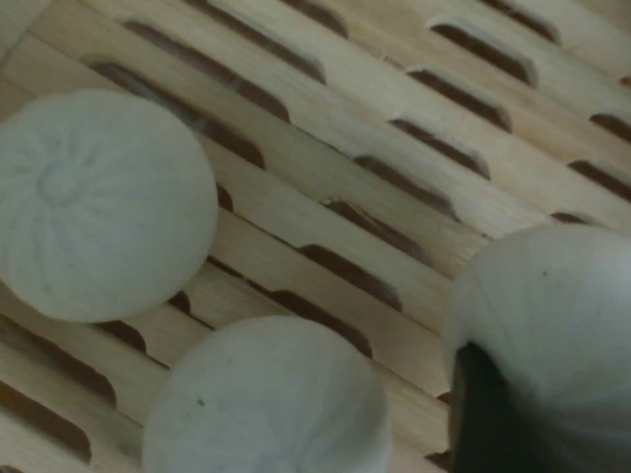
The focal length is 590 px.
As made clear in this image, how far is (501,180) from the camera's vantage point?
154 mm

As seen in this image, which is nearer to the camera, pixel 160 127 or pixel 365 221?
pixel 160 127

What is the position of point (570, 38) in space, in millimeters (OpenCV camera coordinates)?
(68, -53, 159)

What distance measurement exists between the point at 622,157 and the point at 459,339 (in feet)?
0.27

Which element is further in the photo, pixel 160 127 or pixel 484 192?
pixel 484 192

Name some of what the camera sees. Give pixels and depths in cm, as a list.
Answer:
- slats (350, 165): 15.5 cm

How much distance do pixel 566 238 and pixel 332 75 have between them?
7.8 centimetres

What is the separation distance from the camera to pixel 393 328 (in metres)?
0.15

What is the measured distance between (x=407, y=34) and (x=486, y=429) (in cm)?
10.9

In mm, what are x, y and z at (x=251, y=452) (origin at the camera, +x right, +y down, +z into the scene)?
(-11, 38, 104)

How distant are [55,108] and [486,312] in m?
0.09

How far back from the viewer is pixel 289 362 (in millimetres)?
113

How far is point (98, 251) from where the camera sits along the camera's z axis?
0.390 ft

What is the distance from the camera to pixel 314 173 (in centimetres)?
15.4

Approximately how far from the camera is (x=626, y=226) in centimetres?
15.3

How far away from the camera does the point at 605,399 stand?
0.290 ft

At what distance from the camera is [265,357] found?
0.11 meters
